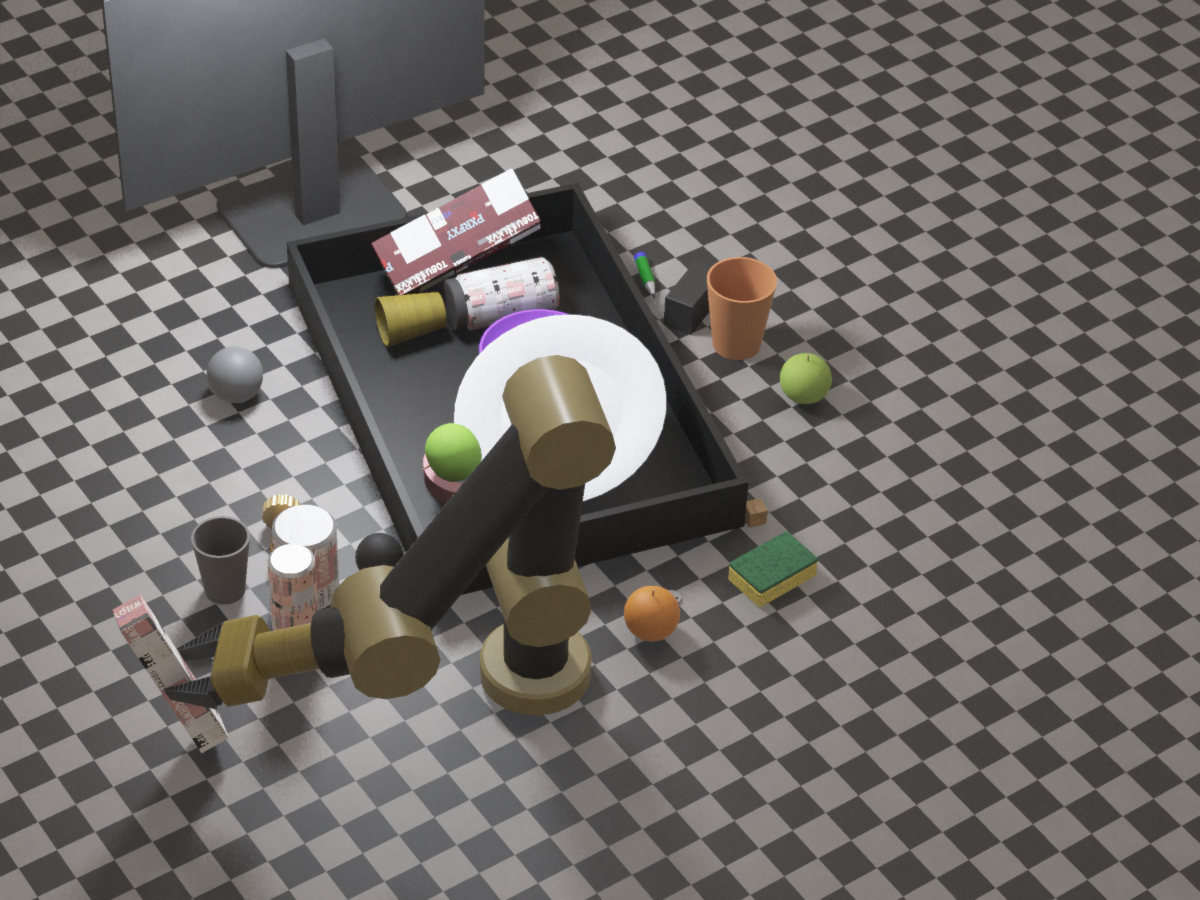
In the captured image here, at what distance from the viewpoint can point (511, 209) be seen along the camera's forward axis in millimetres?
3722

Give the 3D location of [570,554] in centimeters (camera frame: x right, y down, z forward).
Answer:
(-3.2, 11.3, 315.8)

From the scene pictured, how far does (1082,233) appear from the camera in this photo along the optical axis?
393.2cm

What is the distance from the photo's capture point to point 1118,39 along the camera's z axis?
167.71 inches

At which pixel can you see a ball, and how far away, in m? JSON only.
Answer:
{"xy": [234, 374], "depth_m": 3.590}

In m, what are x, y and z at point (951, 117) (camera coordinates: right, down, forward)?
(0.497, -0.470, 4.111)

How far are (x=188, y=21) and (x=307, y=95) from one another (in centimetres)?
20.8

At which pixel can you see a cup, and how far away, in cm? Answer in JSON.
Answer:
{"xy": [408, 316], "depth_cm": 368.4}

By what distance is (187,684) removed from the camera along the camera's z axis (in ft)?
10.246

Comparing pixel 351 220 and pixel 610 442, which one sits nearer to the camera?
pixel 610 442

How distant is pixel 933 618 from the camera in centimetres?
340.6

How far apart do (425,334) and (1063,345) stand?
825 mm

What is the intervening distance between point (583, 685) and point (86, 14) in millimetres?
1493

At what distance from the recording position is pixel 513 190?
3724 mm

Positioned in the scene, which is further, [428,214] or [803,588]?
[428,214]

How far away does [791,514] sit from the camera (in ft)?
11.564

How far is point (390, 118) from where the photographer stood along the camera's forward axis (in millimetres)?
3879

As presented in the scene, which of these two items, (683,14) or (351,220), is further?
(683,14)

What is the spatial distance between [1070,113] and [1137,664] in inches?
41.50
